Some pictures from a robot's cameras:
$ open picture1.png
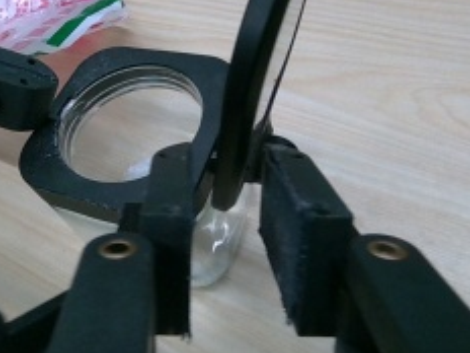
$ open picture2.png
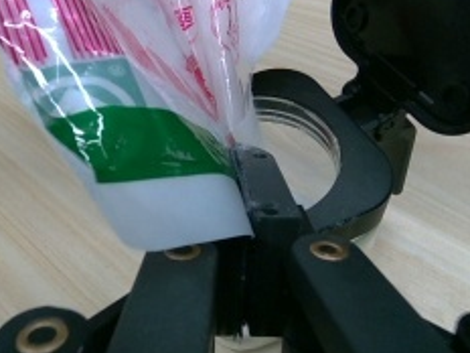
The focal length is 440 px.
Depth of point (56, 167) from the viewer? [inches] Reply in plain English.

It's roughly 10.3 inches from the lens.

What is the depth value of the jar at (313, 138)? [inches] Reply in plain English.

The jar at (313, 138) sits about 6.9 inches away.

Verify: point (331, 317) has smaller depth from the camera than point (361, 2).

yes

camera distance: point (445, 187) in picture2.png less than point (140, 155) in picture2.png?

no

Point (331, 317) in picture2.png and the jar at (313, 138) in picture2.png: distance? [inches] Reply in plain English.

Close to 4.8 inches.

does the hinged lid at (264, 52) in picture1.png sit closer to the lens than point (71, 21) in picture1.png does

yes

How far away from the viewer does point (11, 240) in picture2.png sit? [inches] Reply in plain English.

Estimated at 9.2 inches.

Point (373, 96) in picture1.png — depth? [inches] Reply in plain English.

The camera is 10.1 inches from point (373, 96) in picture1.png.

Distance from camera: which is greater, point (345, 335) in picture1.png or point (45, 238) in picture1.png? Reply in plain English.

That would be point (45, 238) in picture1.png.

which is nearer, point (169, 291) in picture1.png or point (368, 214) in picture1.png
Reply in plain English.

Point (169, 291) in picture1.png, I think.

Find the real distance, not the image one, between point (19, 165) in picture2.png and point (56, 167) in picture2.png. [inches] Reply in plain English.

1.0 inches or so.

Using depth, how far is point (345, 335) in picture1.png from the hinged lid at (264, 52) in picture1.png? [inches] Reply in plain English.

My estimate is 2.0 inches.

